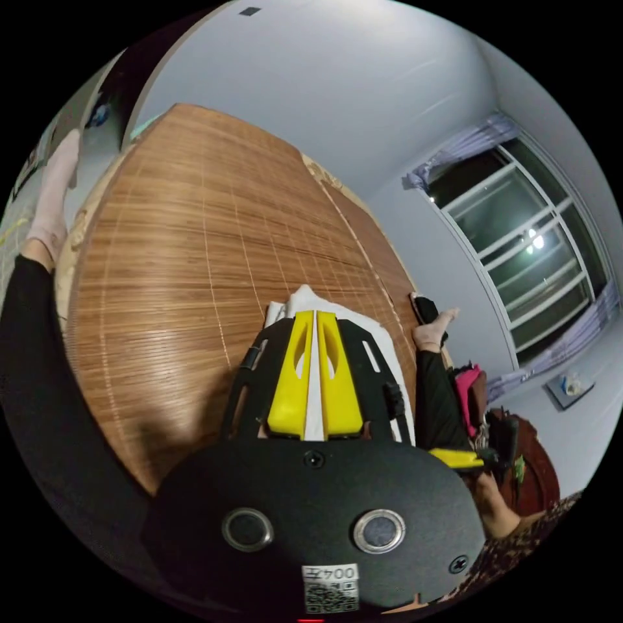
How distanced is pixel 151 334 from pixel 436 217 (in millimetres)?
2534

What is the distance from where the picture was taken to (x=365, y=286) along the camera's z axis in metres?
0.56

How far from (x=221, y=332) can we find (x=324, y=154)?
2.04 meters

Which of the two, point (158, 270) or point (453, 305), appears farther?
point (453, 305)

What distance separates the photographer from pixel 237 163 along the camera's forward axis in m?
0.38

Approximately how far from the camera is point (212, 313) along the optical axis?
0.670 feet

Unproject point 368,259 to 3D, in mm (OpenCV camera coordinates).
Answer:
(214, -235, 698)

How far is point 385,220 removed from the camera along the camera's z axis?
6.799 feet

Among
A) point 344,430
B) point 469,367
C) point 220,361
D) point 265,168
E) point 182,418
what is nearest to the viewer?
point 344,430

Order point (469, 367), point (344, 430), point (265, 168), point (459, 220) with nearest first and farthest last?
1. point (344, 430)
2. point (265, 168)
3. point (469, 367)
4. point (459, 220)

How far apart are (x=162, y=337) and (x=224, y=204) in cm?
27.3

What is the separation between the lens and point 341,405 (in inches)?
2.66

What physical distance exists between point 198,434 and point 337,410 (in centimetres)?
16.7

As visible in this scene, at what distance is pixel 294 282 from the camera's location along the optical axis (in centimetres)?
33.4

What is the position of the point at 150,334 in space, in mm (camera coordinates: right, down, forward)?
(-171, 17, 144)

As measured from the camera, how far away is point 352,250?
62.0 cm

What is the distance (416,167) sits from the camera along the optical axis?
167.4cm

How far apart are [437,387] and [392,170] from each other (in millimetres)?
2548

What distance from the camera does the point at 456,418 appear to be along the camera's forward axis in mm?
401

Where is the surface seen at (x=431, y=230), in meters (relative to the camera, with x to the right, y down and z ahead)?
(1.369, -1.026, 1.742)

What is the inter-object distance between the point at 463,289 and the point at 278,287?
2133 mm

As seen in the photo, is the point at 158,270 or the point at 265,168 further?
the point at 265,168

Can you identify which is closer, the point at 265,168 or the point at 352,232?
the point at 265,168
